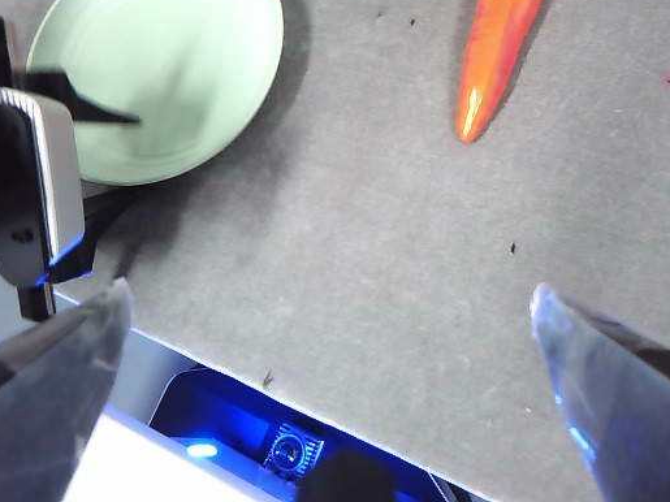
What is the forward (approach-axis) distance from the jaw tips to the carrot at (502, 22)? Answer: 238mm.
How far must I push the gripper forward so the fingertips line up with the plate at (172, 34)? Answer: 333mm.
what's the side-to-side gap from the fingers to the plate at (172, 34) Answer: Left: 121mm.
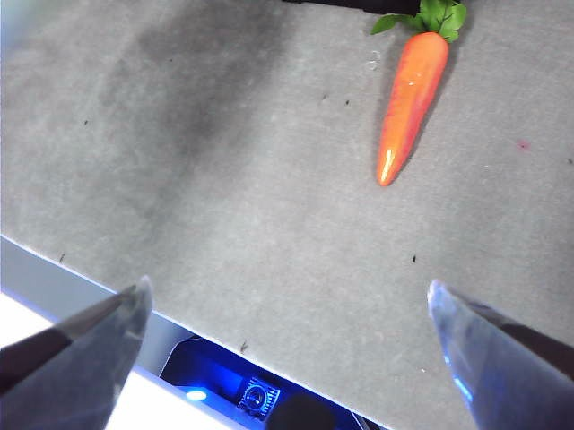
What is the forward (approach-axis) distance from the jaw tips to the carrot at (408, 102)? Answer: 240mm.
what's the side-to-side gap from the fingers to the carrot at (408, 102) Answer: Right: 98mm.
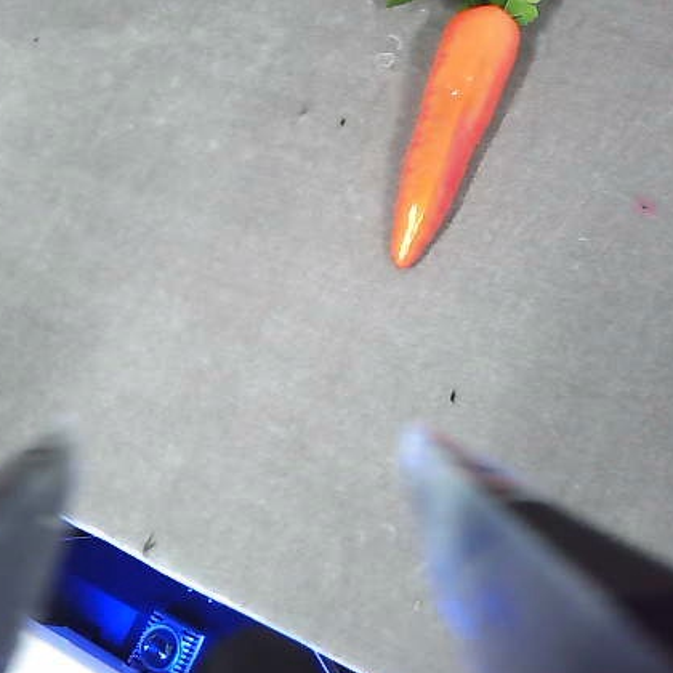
What is the forward (approach-axis) distance from the jaw tips to the carrot at (455, 132)? Answer: 246mm.
what's the side-to-side gap from the fingers to the carrot at (455, 132) Answer: Right: 104mm.
